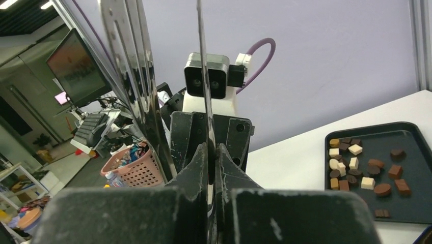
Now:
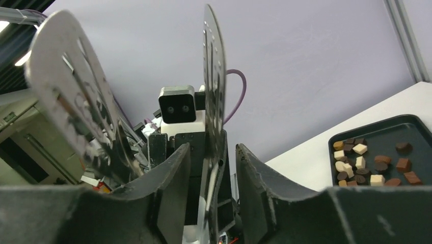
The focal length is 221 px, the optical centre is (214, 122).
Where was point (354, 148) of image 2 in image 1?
[350, 148]
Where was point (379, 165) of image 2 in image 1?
[372, 168]
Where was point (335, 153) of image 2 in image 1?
[331, 150]
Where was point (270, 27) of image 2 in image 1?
[288, 11]
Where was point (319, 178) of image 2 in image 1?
[312, 172]
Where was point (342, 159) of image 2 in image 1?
[336, 157]
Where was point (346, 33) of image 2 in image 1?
[363, 29]
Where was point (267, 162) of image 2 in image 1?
[261, 148]
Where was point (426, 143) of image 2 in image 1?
[420, 153]
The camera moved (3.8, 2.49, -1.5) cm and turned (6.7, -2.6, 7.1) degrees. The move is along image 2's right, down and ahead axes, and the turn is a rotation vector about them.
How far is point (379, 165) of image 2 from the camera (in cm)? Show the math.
In image 1: (372, 168)
Lens distortion: small
With the camera's turn undone = (372, 168) rotated by (-6.7, 2.6, -7.1) degrees = (399, 176)
Parallax in x = 399 − 379 = 20 px
Pixels from centre = 399 − 214 = 185 px
Depth = (focal length × move right − pixels from centre × move ahead) / parallax = (221 × 3.8 − 185 × (-1.5)) / 20 = (839.8 − (-277.5)) / 20 = 1117.3 / 20 = 55.9 cm
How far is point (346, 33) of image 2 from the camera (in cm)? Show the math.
In image 1: (363, 29)
Lens distortion: small
With the camera's turn undone = (363, 29) rotated by (-6.7, 2.6, -7.1) degrees = (360, 38)
Parallax in x = 360 − 346 = 14 px
Pixels from centre = 360 − 214 = 146 px
Depth = (focal length × move right − pixels from centre × move ahead) / parallax = (221 × 3.8 − 146 × (-1.5)) / 14 = (839.8 − (-219)) / 14 = 1058.8 / 14 = 75.6 cm
